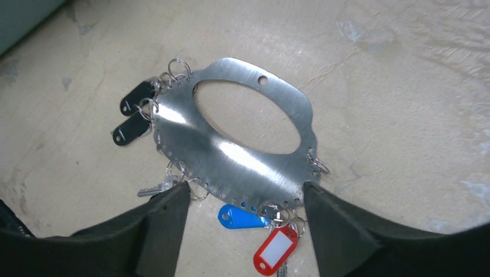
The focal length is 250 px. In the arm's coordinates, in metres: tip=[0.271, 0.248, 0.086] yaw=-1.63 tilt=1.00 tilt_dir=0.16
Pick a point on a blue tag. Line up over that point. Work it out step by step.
Blue tag: at (235, 219)
Going straight down, the gripper lands at: (274, 184)
Error right in the picture ≈ -0.035 m
Error up in the picture ≈ -0.031 m
Picture right, in the arm's axes = (cos(yaw), sin(yaw)) = (cos(-1.63), sin(-1.63)) = (-0.059, -0.998)
Picture up, in the arm's axes = (-sin(yaw), cos(yaw)) = (0.998, -0.059)
Move = error right · picture right + error up · picture up = -0.035 · (-0.059, -0.998) + (-0.031) · (0.998, -0.059) = (-0.029, 0.037) m
Goal = tip + move = (0.271, 0.248) + (-0.029, 0.037) = (0.242, 0.285) m
Distance to move = √((-0.029)² + 0.037²) = 0.047 m
Lined up before the move (within 0.02 m)? 0.047 ≥ 0.02, so no
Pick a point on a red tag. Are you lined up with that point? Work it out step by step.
Red tag: at (279, 244)
Going straight down, the gripper lands at: (274, 184)
Error right in the picture ≈ 0.004 m
Error up in the picture ≈ -0.050 m
Picture right, in the arm's axes = (cos(yaw), sin(yaw)) = (cos(-1.63), sin(-1.63)) = (-0.059, -0.998)
Picture up, in the arm's axes = (-sin(yaw), cos(yaw)) = (0.998, -0.059)
Move = error right · picture right + error up · picture up = 0.004 · (-0.059, -0.998) + (-0.050) · (0.998, -0.059) = (-0.050, -0.001) m
Goal = tip + move = (0.271, 0.248) + (-0.050, -0.001) = (0.221, 0.247) m
Distance to move = √((-0.050)² + (-0.001)²) = 0.050 m
Lined up (within 0.02 m)? 0.050 ≥ 0.02, so no
